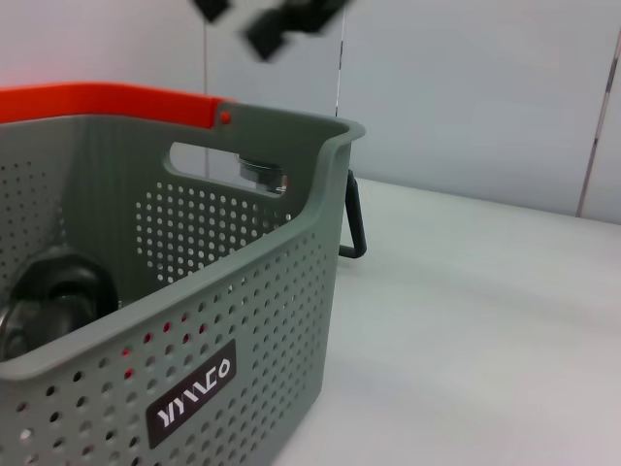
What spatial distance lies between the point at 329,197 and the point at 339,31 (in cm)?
66.7

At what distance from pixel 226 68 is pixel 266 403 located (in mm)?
808

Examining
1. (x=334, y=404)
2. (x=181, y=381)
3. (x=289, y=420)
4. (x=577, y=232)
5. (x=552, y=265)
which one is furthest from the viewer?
(x=577, y=232)

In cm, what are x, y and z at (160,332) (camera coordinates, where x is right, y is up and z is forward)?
(-5.4, -3.6, 22.5)

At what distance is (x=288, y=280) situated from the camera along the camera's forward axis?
31.2 cm

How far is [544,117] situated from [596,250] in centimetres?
21.5

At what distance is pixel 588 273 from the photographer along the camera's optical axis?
0.653 m

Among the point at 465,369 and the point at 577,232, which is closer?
the point at 465,369

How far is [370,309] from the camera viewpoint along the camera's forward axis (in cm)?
54.9

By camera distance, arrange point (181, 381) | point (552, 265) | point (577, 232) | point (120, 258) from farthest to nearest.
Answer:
point (577, 232) → point (552, 265) → point (120, 258) → point (181, 381)

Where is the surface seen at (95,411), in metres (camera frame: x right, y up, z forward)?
(-0.072, -0.061, 0.207)

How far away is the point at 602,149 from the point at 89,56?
2.178 ft

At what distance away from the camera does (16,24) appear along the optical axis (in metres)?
0.423

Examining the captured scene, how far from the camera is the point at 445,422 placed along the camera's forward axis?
0.403 meters

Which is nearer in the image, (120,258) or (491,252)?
(120,258)

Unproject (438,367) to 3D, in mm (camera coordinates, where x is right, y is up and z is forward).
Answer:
(105, -102, 465)

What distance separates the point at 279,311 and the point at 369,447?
12.7 centimetres

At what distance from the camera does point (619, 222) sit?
82.6cm

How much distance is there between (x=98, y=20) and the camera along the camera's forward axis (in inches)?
19.05

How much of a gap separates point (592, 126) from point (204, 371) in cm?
72.9

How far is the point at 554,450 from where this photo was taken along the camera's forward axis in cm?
38.4

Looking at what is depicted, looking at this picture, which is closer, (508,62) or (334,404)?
(334,404)

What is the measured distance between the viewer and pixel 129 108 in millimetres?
464
